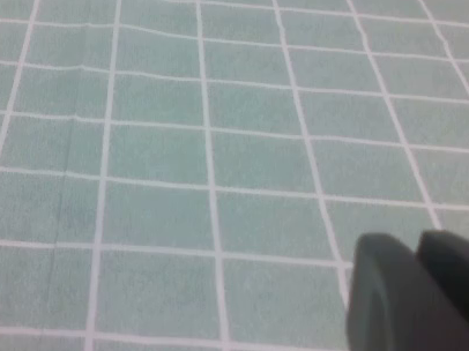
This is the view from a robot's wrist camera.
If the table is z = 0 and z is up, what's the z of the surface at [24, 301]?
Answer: 0 millimeters
